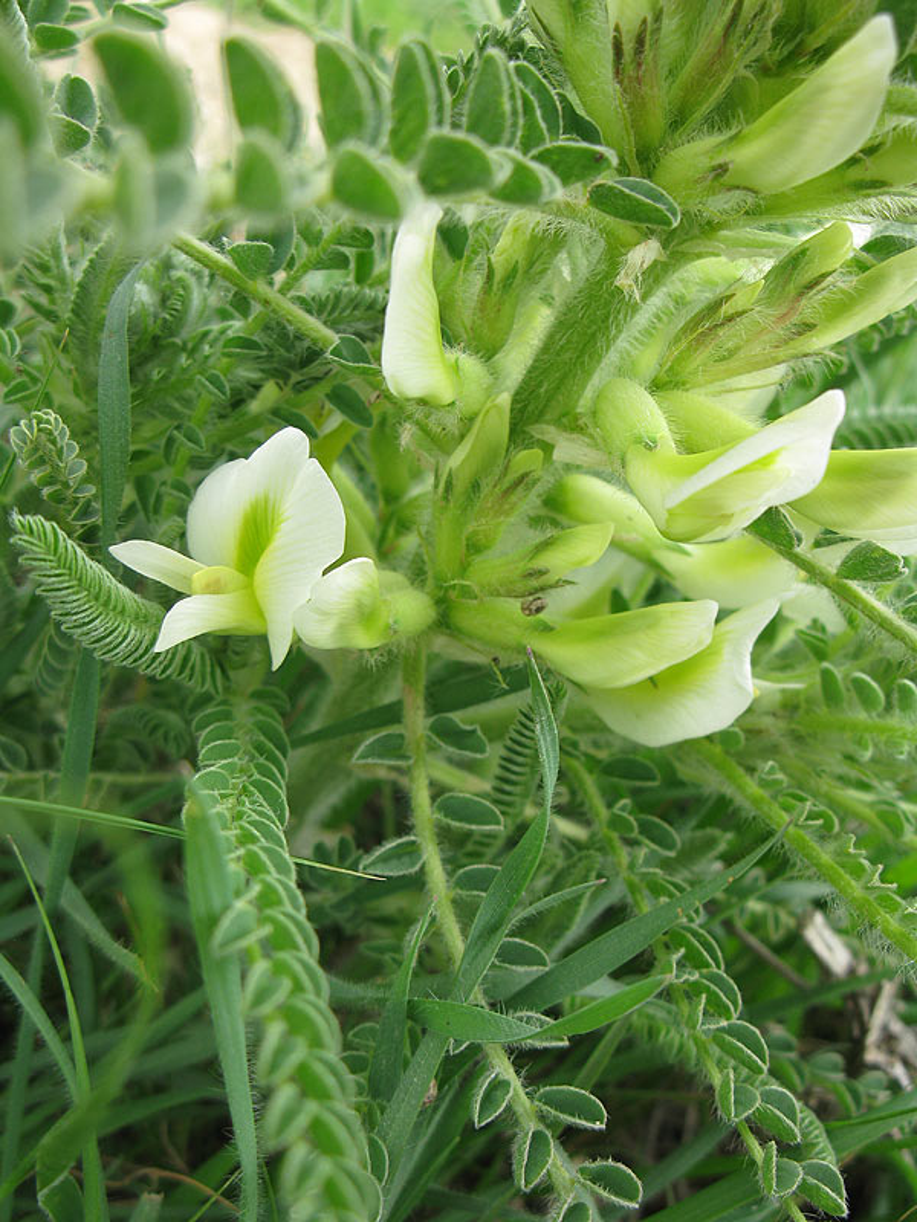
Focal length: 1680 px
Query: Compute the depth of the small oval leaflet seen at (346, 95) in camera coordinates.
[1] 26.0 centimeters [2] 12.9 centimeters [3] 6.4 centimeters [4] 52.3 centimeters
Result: 2
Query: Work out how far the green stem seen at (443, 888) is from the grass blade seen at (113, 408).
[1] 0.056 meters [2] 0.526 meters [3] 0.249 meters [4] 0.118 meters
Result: 1
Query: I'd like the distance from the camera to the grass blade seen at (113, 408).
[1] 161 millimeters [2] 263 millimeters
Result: 1
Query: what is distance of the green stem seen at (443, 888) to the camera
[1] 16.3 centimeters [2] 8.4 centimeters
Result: 1
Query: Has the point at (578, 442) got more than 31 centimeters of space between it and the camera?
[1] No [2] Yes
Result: 1
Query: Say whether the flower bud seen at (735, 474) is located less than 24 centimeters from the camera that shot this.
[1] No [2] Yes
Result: 2
